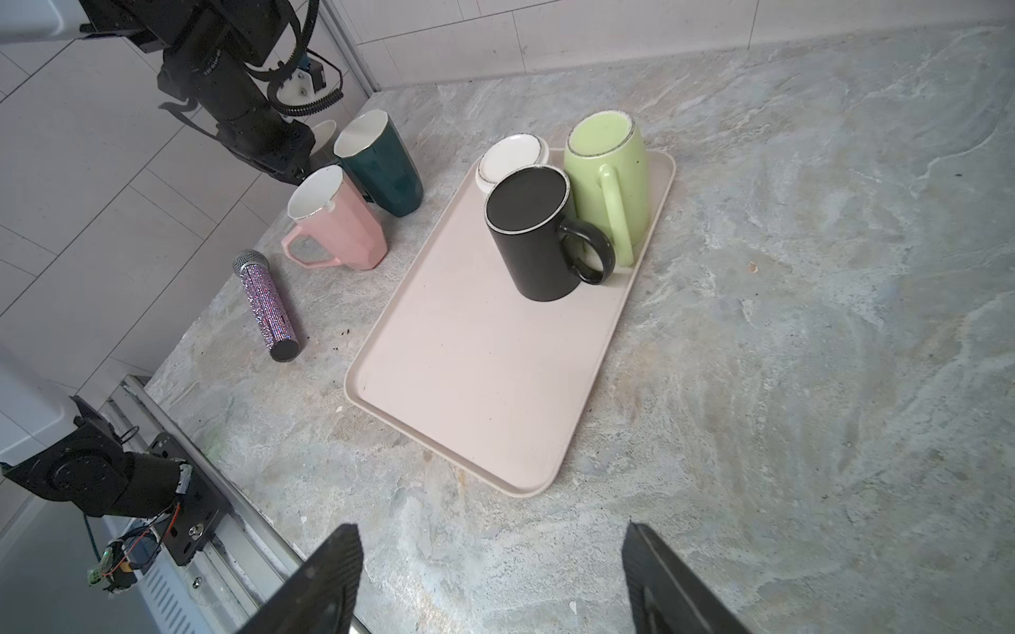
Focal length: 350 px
If the arm picks up the black mug at 530,203 and sets it down on the pale mug at 329,212, is its sideways motion in the image leftward?
yes
Someone faces the lens and wants the pale mug at 329,212. Starting from the green mug at 604,155, which way should they reach, their left or right?
right
Once the picture is given a quarter turn to the right, is the glittery purple microphone at 251,262 positioned higher or lower than the black mug at 530,203?
higher
A horizontal line sweeps up the photo from the bottom edge. Which of the green mug at 604,155 or the glittery purple microphone at 251,262 does it touch first?
the glittery purple microphone
If the green mug at 604,155 and the glittery purple microphone at 251,262 were towed in a line straight toward the camera, would the green mug at 604,155 be in front?
yes
